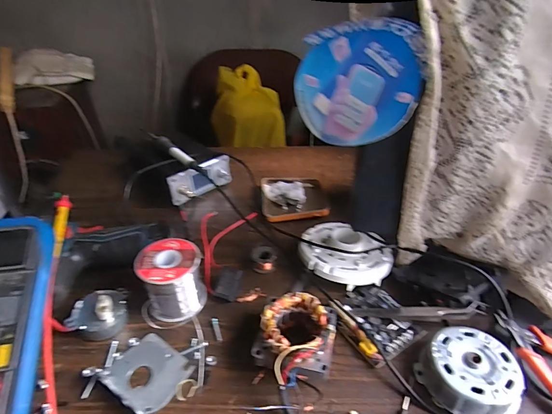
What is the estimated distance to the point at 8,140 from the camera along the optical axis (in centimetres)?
102.0

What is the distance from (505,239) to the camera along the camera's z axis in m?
0.38

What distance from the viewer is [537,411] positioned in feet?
1.04

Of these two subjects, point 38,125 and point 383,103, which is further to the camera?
point 38,125

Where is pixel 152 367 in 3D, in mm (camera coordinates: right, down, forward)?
(-120, 157, 346)

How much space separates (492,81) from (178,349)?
0.37 m

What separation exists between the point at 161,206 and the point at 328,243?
0.26 m

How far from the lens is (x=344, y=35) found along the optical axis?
267 mm

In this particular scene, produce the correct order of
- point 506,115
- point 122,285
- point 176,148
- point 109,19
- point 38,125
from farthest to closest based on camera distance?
point 109,19 → point 38,125 → point 176,148 → point 122,285 → point 506,115

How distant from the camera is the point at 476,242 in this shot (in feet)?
1.28

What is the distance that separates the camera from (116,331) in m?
0.37

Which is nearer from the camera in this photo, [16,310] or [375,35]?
[375,35]

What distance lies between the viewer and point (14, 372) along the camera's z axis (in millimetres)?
296

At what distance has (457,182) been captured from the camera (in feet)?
1.09

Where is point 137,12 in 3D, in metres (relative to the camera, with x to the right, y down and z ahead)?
(-0.442, -0.618, 1.130)

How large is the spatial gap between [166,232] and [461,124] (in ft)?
1.13

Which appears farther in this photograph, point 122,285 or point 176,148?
point 176,148

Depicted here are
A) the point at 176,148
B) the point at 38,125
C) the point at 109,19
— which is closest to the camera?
the point at 176,148

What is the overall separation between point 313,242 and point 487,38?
0.29m

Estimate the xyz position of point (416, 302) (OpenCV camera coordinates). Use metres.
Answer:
(0.162, 0.111, 0.412)

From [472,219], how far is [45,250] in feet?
1.45

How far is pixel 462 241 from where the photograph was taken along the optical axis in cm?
40.0

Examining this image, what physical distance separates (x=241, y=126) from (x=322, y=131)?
0.74 meters
